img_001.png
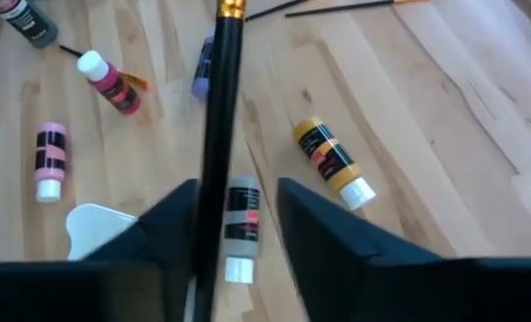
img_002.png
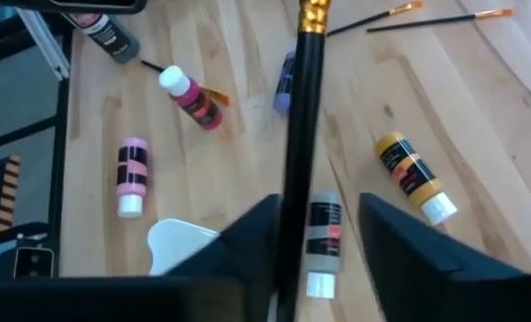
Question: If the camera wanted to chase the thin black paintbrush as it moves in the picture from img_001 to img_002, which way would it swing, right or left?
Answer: right

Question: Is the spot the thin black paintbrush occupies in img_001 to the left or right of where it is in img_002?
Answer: left

